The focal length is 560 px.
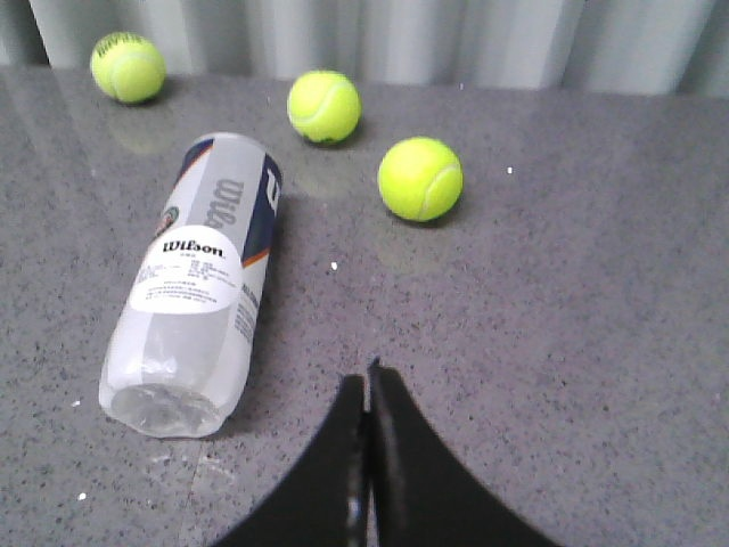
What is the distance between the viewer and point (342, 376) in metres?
0.351

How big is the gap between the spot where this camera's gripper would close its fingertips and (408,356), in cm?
25.1

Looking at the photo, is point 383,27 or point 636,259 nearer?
point 636,259

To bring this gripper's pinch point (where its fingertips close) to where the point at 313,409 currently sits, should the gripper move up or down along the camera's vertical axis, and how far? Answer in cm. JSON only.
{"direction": "down", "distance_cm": 5.7}

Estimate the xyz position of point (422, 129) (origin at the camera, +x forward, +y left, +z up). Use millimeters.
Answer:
(567, -62, 132)

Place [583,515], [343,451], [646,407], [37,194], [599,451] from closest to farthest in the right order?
[343,451] < [583,515] < [599,451] < [646,407] < [37,194]

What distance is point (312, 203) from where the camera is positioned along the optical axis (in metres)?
0.473

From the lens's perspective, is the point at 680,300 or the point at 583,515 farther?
the point at 680,300

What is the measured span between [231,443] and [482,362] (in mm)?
162

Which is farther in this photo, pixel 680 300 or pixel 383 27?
pixel 383 27

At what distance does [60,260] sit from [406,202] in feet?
0.847

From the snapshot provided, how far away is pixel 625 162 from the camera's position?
1.756ft

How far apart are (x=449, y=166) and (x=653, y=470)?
239 mm

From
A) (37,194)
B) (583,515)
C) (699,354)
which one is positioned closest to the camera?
(583,515)

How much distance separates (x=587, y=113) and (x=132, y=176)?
0.462 m

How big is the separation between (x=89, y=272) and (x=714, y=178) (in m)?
0.540

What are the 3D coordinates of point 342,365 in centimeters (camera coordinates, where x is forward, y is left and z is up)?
(35.7, 1.2, -6.7)

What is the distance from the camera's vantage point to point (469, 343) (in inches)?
14.69

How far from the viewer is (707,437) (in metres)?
0.331

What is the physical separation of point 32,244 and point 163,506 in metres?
0.240

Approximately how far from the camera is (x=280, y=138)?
544 mm

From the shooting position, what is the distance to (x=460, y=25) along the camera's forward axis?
0.630 metres

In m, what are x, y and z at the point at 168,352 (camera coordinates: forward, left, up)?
(0.279, 0.096, -0.046)

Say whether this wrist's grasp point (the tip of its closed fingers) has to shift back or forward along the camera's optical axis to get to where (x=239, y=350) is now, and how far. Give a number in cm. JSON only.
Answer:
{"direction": "forward", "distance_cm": 19.0}

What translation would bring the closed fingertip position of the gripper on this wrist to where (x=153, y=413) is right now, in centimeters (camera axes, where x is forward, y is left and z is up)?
(18.1, 11.2, -4.8)

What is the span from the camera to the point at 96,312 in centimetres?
38.0

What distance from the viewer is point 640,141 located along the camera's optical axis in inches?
22.21
